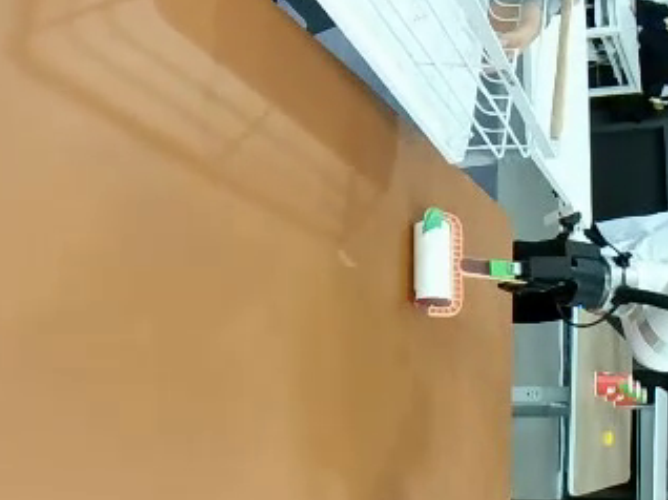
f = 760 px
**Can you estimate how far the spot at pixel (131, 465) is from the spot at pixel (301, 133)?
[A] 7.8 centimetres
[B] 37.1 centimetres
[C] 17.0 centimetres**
B

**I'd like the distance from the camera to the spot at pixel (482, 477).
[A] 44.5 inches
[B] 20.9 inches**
A

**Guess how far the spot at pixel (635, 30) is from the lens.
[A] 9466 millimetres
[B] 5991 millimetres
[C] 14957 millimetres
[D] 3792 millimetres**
D

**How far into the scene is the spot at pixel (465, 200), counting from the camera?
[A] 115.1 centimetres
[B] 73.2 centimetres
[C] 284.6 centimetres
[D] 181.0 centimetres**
A

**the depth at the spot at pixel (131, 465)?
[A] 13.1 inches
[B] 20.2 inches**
B

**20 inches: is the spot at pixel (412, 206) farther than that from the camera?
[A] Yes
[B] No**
A

